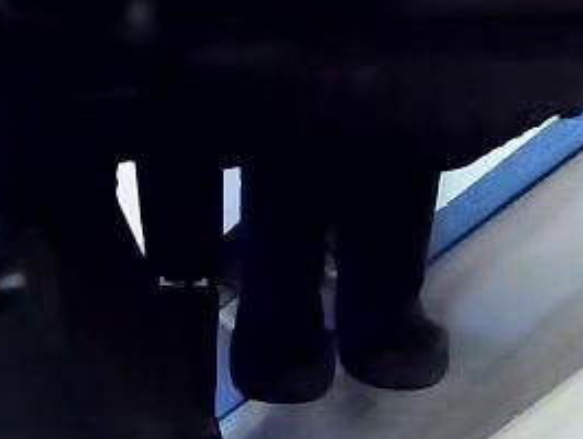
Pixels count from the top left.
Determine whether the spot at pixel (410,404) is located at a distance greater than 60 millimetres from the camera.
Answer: Yes.
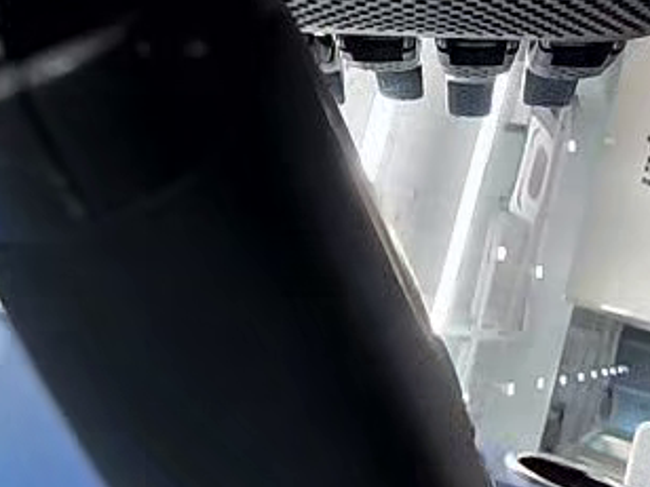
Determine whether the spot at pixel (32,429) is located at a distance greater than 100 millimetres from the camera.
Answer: Yes.
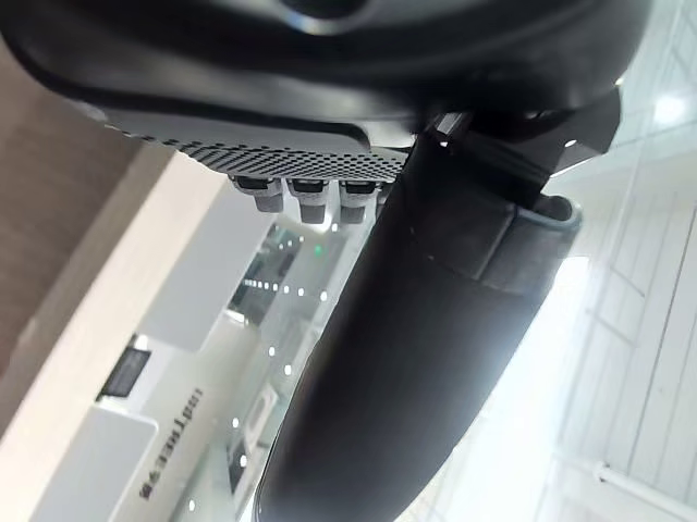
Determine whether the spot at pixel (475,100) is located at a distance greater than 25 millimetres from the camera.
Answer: Yes.
